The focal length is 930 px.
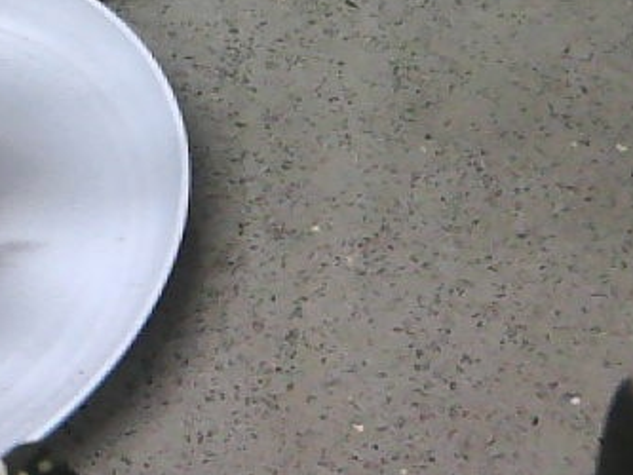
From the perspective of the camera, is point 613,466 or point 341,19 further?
point 341,19

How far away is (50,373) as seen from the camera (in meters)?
0.283

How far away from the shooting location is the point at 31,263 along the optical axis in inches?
12.26

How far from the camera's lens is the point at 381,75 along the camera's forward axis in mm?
363

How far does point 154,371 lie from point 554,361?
4.99 inches

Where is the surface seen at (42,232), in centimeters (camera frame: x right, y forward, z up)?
(-9.3, 31.9, 0.2)

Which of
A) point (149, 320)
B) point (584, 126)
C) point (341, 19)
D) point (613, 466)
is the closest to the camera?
point (613, 466)

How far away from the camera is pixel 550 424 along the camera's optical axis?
0.944 ft

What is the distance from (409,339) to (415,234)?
4.1 cm

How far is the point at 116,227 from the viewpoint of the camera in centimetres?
31.3

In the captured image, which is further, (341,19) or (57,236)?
(341,19)

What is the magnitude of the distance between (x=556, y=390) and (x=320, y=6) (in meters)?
0.183

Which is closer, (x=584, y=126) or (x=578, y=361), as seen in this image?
(x=578, y=361)

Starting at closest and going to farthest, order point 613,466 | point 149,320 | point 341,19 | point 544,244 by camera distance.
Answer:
point 613,466
point 149,320
point 544,244
point 341,19

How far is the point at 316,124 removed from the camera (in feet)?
1.144

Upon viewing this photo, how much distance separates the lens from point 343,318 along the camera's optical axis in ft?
1.001

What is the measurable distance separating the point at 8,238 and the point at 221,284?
0.075 meters

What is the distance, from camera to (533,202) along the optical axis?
33.3 cm

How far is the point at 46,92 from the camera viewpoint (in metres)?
0.344

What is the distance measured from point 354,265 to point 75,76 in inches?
4.85

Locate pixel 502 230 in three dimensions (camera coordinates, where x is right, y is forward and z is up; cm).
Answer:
(6.5, 32.6, 0.2)

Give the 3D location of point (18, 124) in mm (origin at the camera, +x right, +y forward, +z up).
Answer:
(-109, 343, 41)

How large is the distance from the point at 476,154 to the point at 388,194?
0.124 feet
